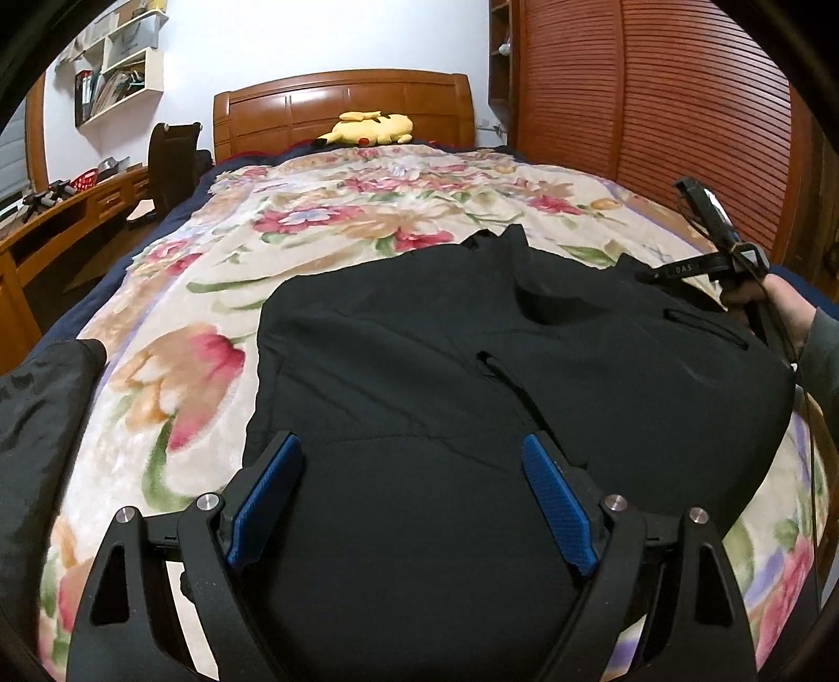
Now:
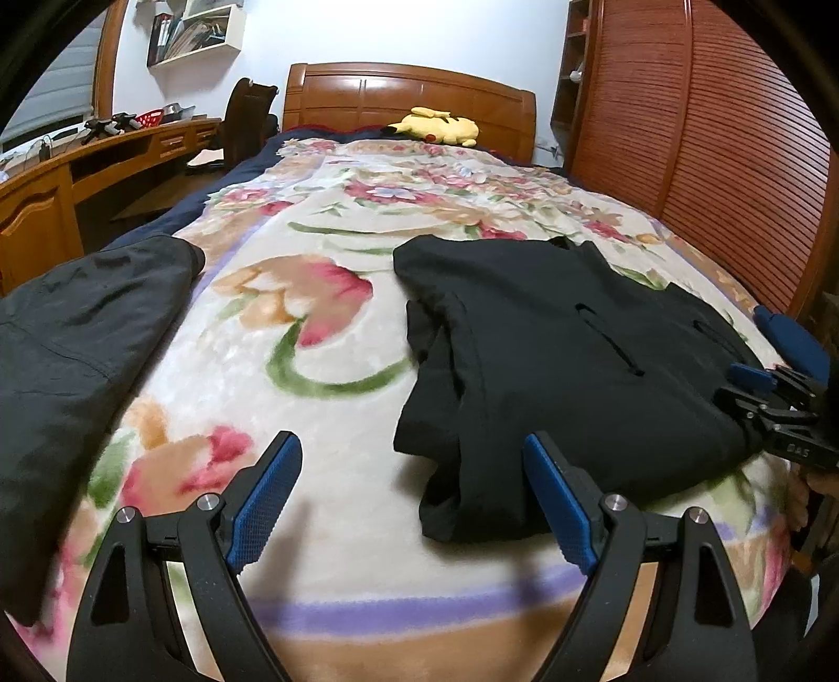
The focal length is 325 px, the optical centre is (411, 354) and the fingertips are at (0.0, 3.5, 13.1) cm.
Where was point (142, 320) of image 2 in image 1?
[49, 438]
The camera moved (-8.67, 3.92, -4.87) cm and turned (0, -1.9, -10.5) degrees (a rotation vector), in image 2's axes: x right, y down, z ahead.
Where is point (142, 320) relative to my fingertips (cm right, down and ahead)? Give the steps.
Same point in image 1: (49, 438)
Lens distortion: too large to triangulate
Depth by eye ~ 17.5 cm
Right of the camera ~ -19.6 cm
Down from the camera ~ -2.5 cm
Offset = (right, down, depth) - fingertips = (-19.6, -2.5, 17.5) - (0.0, 3.5, 13.1) = (-19.6, -6.0, 4.4) cm
Between the fingers? no
